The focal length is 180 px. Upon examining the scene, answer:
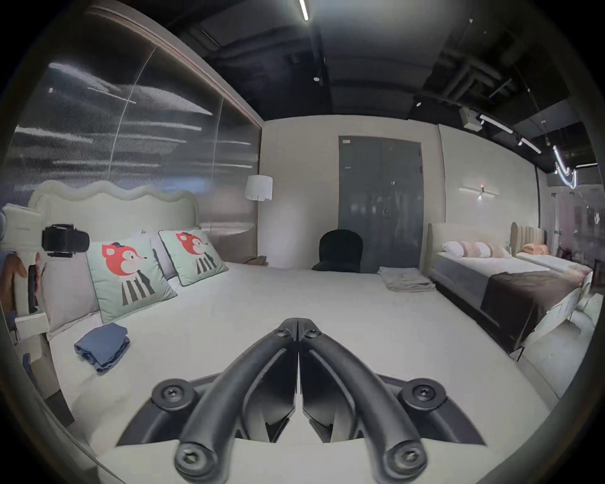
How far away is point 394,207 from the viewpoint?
2570 millimetres

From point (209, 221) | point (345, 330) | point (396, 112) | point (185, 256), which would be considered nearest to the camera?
point (345, 330)

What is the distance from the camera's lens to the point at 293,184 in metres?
2.81

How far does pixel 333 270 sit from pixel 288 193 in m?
1.66

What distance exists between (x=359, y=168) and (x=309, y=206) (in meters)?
1.01

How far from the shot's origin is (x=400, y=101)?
1874mm

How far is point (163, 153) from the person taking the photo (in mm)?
1089

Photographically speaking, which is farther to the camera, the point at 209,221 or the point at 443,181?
the point at 443,181

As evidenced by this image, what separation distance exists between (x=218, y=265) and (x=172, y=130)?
51.26 inches

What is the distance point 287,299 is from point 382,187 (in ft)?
8.14

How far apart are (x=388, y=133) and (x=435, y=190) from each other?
1.24 metres

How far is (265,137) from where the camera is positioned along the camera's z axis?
2.82 metres

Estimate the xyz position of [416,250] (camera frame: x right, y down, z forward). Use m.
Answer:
(1.882, 0.116, 2.573)

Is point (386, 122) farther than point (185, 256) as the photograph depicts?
Yes

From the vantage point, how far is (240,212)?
2464mm

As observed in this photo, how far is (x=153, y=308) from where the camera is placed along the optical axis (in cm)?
58.1

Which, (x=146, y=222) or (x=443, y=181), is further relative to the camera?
(x=443, y=181)

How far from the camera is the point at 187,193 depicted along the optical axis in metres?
1.39

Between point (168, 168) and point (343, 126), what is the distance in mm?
2643

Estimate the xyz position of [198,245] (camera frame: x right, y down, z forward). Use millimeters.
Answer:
(-710, 18, 1086)

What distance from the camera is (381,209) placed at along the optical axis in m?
2.62

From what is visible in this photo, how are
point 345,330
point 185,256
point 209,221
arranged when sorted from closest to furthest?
point 345,330, point 185,256, point 209,221

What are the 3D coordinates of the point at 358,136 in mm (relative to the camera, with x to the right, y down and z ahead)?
(912, -1743, 2525)
